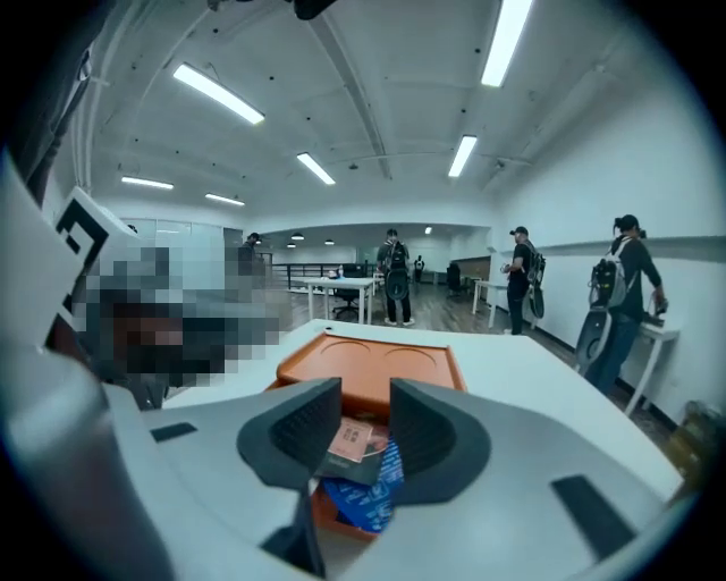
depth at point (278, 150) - 9.2 feet
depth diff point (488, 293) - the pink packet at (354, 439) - 12.6 feet
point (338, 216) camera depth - 14.8 feet
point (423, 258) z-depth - 18.8 feet
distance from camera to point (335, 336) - 1.1 feet
